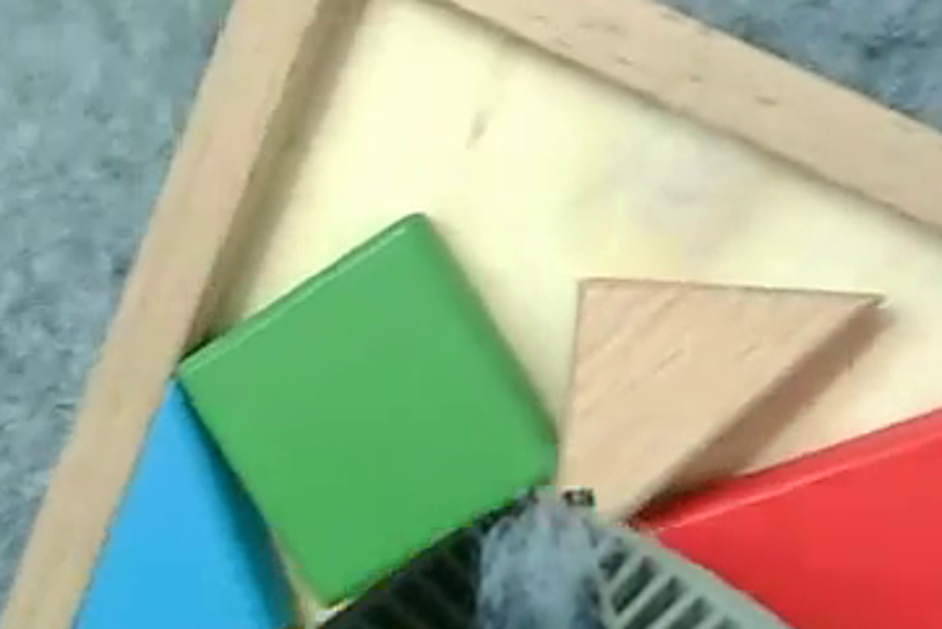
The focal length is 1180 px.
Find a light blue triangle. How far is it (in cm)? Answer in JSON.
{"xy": [189, 588], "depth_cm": 14.7}
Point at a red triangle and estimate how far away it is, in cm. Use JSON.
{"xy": [891, 541], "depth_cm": 13.4}
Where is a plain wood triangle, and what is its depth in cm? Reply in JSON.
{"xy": [677, 358], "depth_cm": 13.8}
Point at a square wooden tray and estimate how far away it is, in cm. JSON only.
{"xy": [408, 61], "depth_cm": 14.0}
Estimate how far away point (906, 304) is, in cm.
13.6
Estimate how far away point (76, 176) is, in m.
0.150
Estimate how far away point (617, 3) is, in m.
0.131
